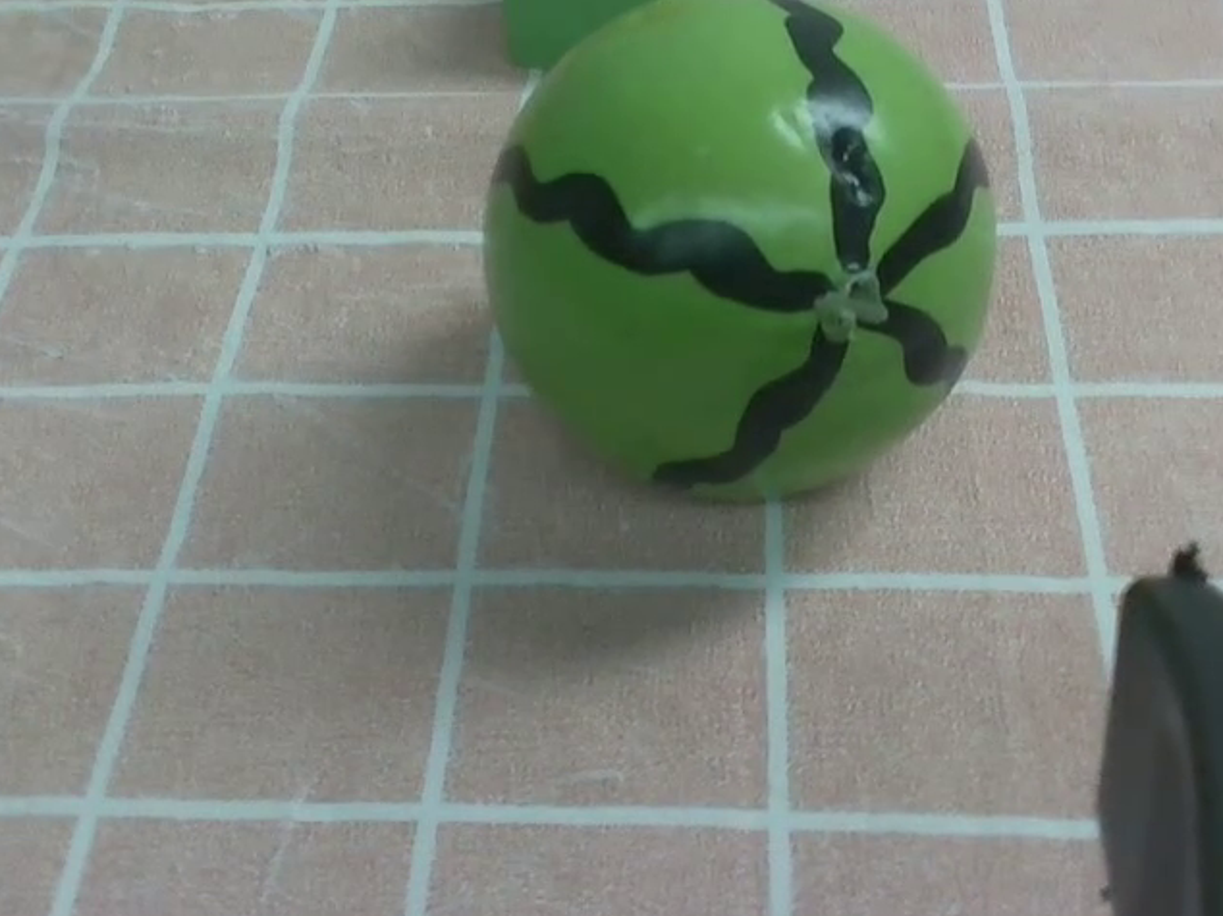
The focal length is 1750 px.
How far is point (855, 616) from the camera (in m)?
0.257
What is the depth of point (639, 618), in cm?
25.9
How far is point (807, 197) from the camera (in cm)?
22.5
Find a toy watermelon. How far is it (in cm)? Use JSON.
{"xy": [743, 209], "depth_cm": 22.5}
